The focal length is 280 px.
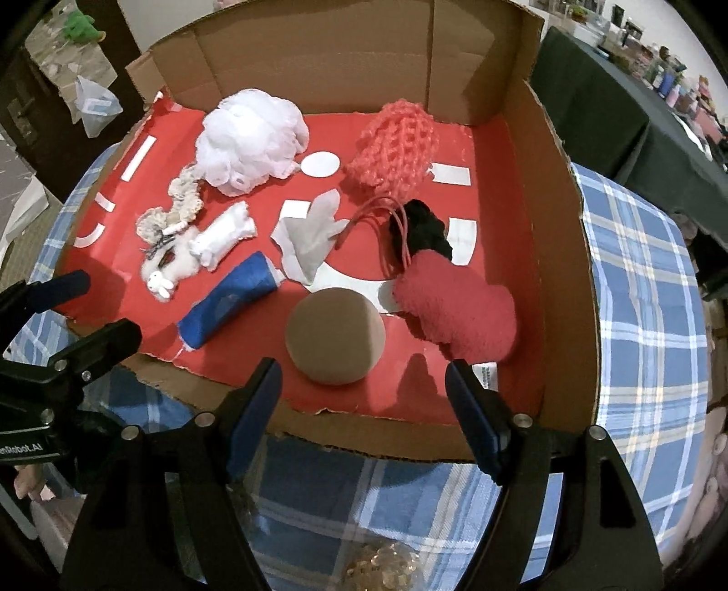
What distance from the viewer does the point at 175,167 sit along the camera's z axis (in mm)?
218

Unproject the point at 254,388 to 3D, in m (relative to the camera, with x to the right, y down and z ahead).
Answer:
(-0.035, 0.032, 0.084)

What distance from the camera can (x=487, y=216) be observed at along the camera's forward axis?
0.180 m

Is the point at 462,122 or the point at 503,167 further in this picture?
the point at 462,122

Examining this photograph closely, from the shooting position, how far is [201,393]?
0.119 m

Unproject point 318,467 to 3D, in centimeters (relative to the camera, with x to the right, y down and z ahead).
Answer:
(-2.4, 9.7, 13.1)

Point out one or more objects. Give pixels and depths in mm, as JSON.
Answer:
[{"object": "tan round sponge", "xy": [336, 335], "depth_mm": 146}]

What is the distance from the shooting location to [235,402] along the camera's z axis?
7.7cm

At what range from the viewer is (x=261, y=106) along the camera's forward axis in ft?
0.520

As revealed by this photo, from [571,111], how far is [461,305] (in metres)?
0.856

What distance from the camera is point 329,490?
0.412 feet

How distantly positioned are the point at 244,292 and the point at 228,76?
0.227 metres

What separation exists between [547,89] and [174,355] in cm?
115.8

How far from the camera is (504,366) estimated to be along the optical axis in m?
0.133

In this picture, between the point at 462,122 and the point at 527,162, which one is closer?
the point at 527,162

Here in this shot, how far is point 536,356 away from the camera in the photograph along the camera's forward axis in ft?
0.384

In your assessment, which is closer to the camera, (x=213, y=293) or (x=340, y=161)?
(x=213, y=293)

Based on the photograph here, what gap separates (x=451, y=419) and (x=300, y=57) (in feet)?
0.967
